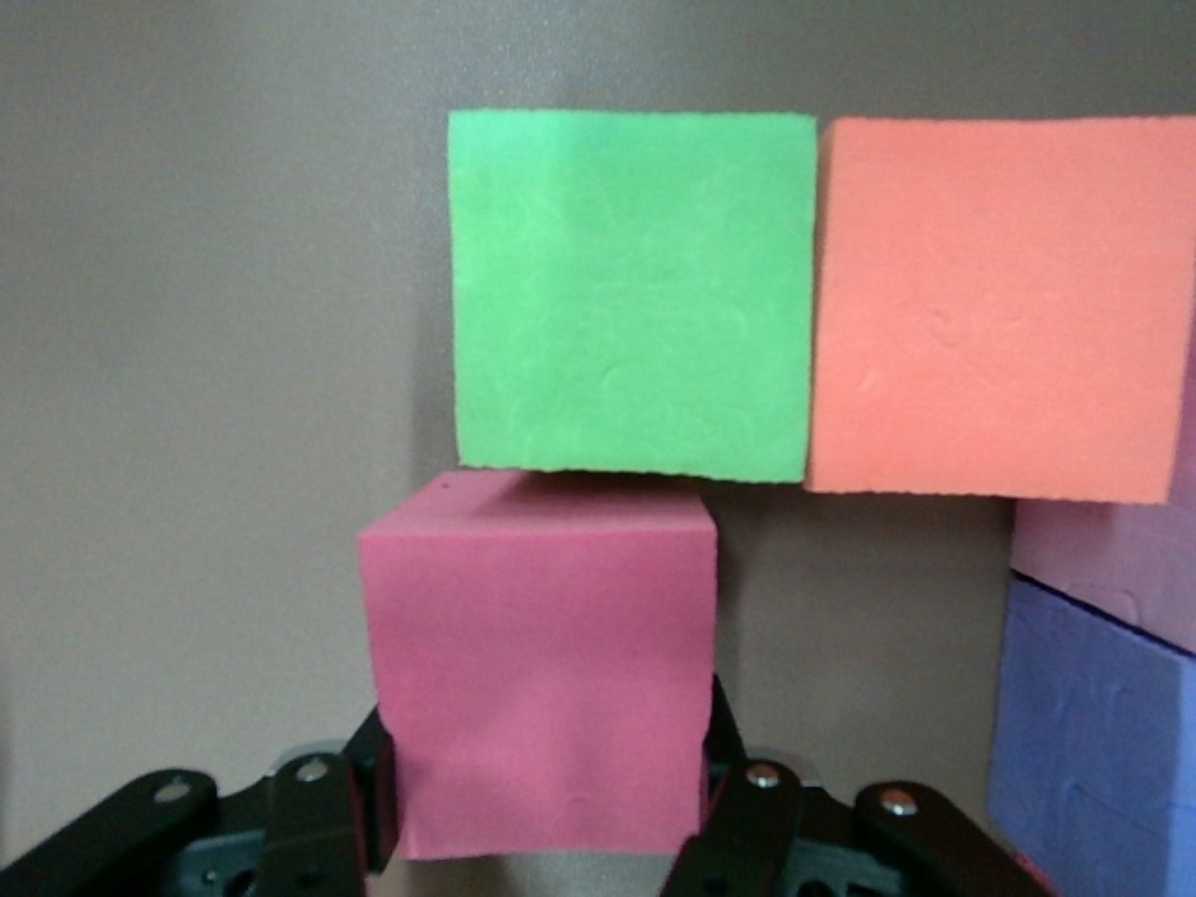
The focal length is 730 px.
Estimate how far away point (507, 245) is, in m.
0.118
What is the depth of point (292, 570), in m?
0.188
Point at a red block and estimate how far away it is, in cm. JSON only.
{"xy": [544, 662], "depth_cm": 12.0}
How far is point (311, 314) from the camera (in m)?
0.183
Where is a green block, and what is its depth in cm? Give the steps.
Pixel: (636, 288)
Endpoints: (626, 471), (633, 112)
Span in pixels = √((633 - 626)² + (471 - 112)²) = 359 px
Actual span ≈ 5.7 cm
Distance from the camera = focal length × actual span / span in pixels = 730 × 5.7 / 359 = 11.6 cm
